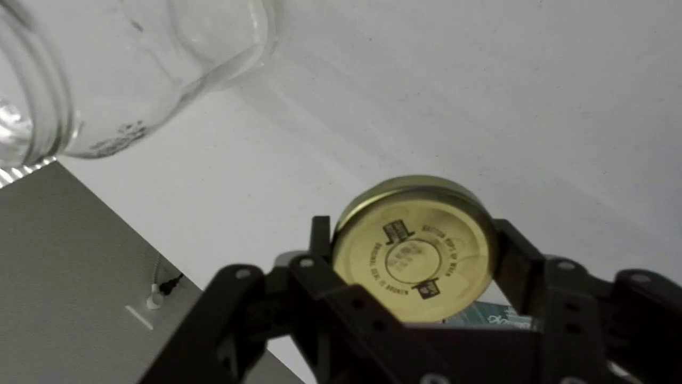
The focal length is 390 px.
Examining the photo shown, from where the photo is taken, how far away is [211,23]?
0.866 feet

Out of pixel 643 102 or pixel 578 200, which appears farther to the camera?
pixel 578 200

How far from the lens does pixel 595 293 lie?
115 mm

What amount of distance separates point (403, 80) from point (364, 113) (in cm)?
3.6

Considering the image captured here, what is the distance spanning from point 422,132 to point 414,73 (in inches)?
1.58

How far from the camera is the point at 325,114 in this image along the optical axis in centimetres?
28.2

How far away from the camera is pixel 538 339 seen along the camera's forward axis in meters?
0.092

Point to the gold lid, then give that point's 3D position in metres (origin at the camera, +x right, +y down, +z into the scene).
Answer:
(415,266), at (0.028, 0.028, 0.148)

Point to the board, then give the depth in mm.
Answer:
(479, 117), 259 mm

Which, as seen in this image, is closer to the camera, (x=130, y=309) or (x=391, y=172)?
(x=391, y=172)

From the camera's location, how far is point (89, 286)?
29.98 inches

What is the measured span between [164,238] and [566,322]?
1.222ft

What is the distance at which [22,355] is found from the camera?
0.665 metres

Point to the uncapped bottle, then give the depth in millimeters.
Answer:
[154, 69], 294 millimeters

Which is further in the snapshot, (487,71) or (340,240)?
(487,71)

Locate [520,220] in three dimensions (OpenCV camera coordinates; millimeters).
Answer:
(131, 20, 289)

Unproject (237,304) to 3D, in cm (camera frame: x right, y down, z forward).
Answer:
(-2.7, 2.8, 9.9)

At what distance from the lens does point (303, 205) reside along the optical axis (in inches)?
12.86

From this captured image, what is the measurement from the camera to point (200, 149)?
0.321 metres

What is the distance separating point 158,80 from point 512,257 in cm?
27.7
